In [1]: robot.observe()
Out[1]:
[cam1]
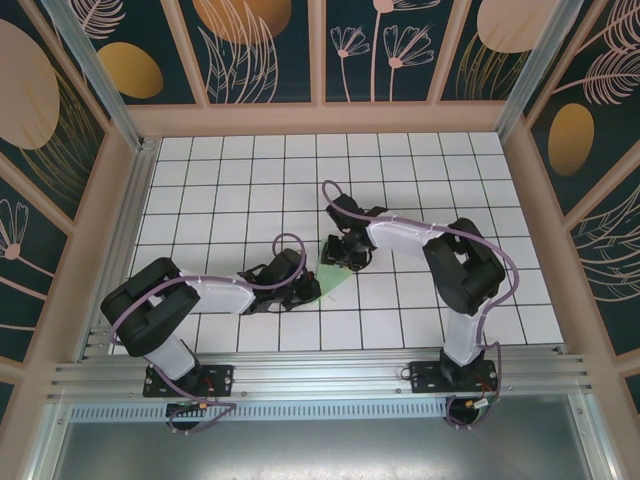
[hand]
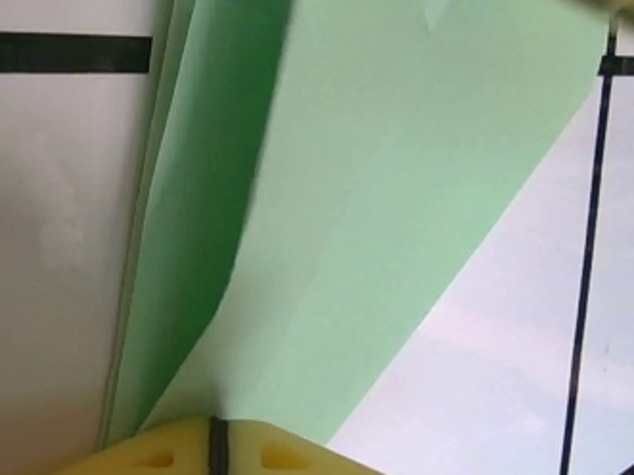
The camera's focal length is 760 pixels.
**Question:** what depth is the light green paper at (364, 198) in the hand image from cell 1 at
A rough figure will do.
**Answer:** about 4 inches

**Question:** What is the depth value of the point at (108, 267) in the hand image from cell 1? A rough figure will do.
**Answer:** about 3 inches

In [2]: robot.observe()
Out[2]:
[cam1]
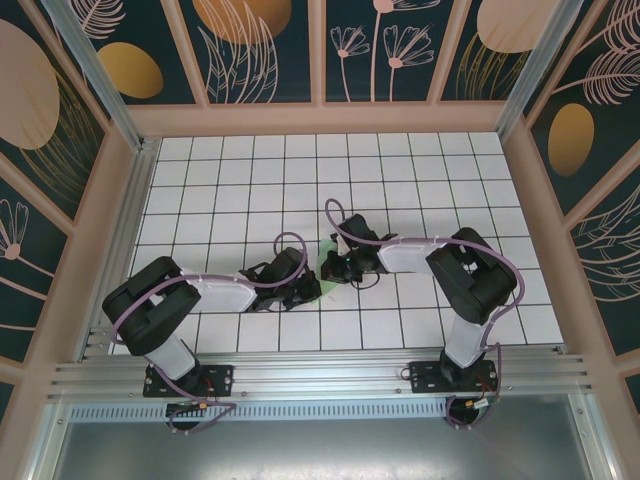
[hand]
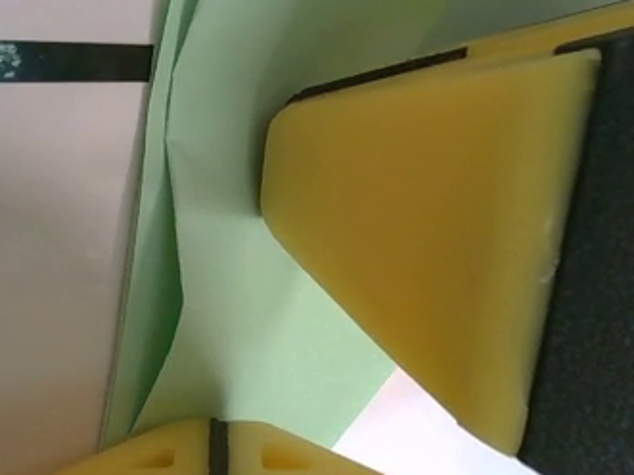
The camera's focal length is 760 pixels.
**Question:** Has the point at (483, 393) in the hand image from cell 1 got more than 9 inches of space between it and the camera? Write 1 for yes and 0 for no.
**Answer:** 0

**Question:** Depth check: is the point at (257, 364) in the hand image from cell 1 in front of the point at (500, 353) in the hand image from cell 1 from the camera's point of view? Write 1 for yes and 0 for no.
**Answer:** 1

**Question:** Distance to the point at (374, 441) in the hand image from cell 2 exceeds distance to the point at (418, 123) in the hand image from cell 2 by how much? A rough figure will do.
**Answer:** about 2 inches

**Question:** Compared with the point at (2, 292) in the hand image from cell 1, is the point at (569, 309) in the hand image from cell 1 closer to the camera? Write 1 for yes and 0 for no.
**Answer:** 0

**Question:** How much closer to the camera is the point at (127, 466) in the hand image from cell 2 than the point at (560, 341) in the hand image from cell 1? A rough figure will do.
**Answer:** 3 inches

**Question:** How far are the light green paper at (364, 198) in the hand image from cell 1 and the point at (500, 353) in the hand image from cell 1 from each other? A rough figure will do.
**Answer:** about 2 inches

